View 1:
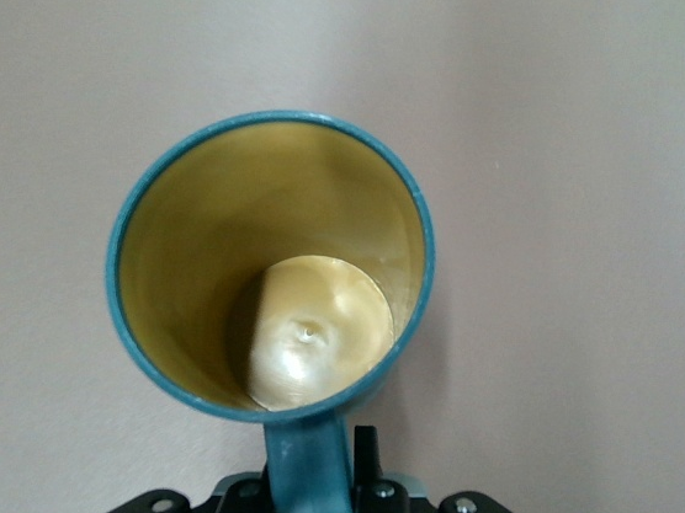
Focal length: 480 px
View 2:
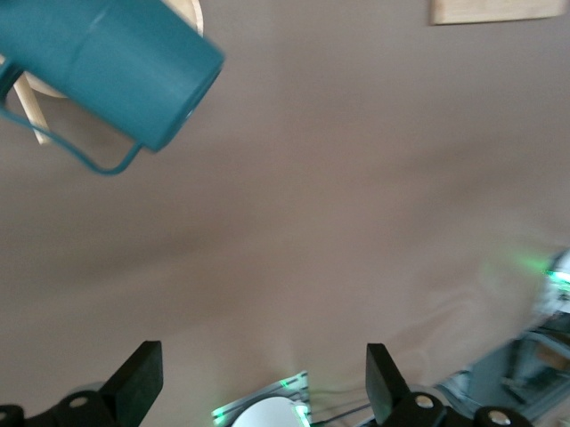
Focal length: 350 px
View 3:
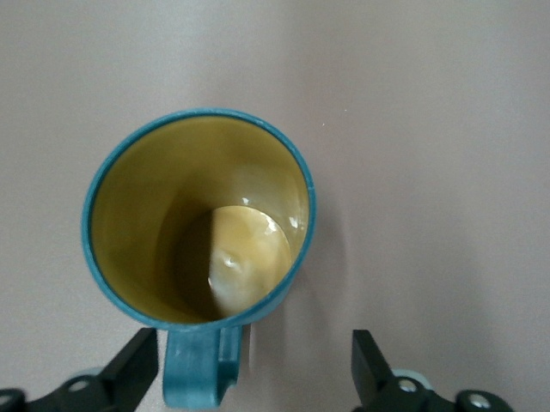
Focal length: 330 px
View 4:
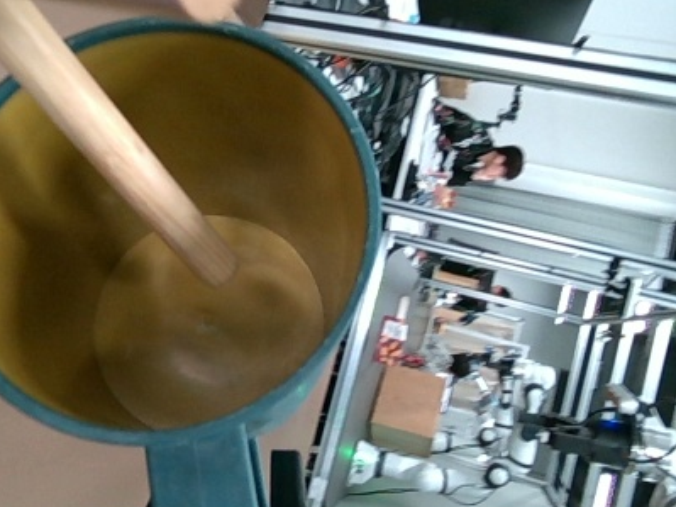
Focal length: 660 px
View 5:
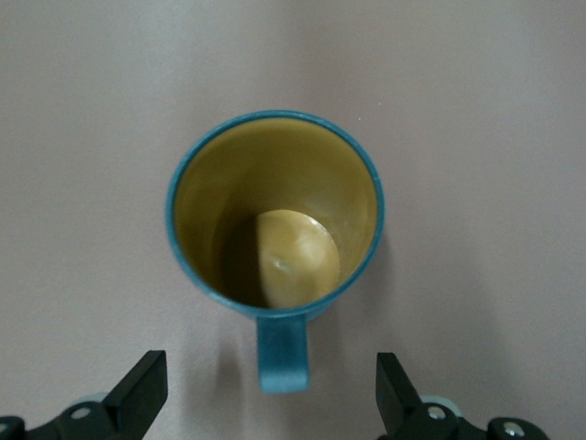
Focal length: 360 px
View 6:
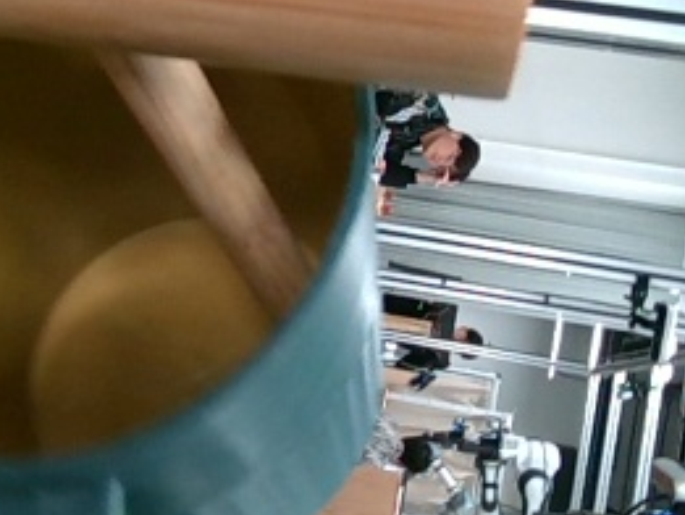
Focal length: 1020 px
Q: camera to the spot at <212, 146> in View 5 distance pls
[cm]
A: 14.8 cm.
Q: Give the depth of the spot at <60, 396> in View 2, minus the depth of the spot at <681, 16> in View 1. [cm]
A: 15.7 cm.
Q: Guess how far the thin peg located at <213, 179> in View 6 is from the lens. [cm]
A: 13.0 cm.
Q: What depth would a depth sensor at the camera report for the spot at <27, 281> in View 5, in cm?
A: 21.5 cm.
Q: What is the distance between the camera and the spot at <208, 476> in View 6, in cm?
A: 11.4 cm.
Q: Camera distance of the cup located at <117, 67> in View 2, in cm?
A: 18.7 cm.
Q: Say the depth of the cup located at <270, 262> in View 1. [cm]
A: 20.6 cm.
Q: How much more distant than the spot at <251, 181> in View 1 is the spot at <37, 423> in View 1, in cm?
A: 4.2 cm.
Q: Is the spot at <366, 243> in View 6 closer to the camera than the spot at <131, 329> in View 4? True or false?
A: True.
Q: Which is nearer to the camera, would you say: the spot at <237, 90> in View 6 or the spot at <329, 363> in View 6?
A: The spot at <329, 363> in View 6.
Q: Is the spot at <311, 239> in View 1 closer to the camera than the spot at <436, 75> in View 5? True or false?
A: True.
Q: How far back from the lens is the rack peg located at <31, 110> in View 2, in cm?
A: 25.6 cm.
